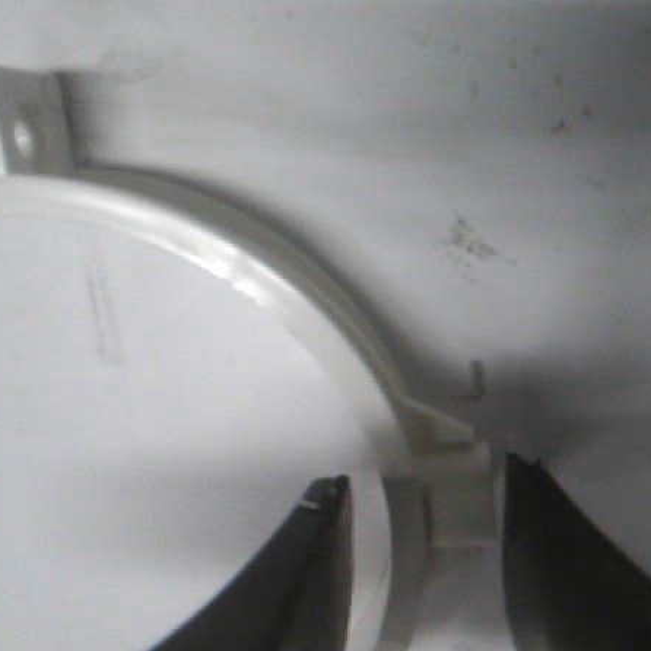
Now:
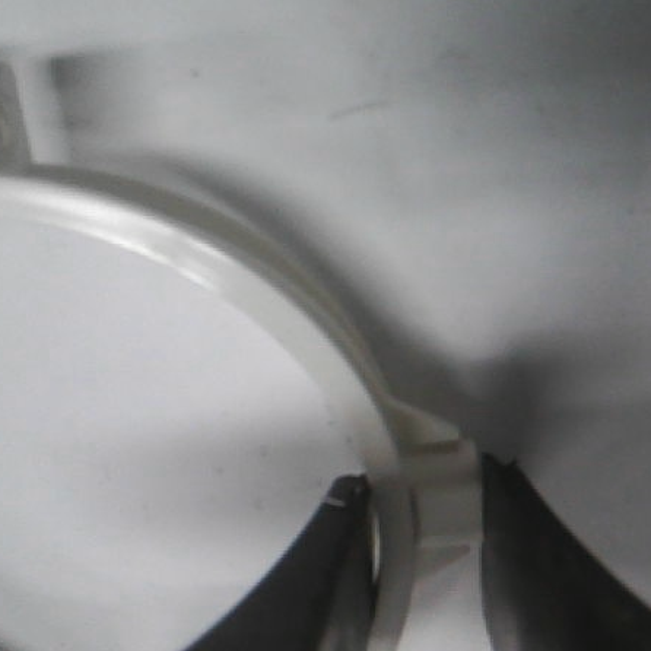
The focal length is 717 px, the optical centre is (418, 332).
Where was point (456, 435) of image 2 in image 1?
moved
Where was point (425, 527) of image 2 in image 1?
moved
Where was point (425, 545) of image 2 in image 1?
moved
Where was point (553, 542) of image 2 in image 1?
on the gripper
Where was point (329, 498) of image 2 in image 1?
on the gripper
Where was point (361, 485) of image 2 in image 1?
on the gripper
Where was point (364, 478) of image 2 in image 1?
on the gripper
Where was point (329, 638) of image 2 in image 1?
on the gripper
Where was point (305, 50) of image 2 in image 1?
out of view
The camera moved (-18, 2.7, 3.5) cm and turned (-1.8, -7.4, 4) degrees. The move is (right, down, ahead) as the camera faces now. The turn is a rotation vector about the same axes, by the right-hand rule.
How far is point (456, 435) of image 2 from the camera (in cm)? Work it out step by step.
In image 1: it moved, so can't triangulate
Estimated depth ≈ 11.8 cm
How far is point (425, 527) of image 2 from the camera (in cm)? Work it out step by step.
In image 1: it moved, so can't triangulate
Estimated depth ≈ 11.7 cm
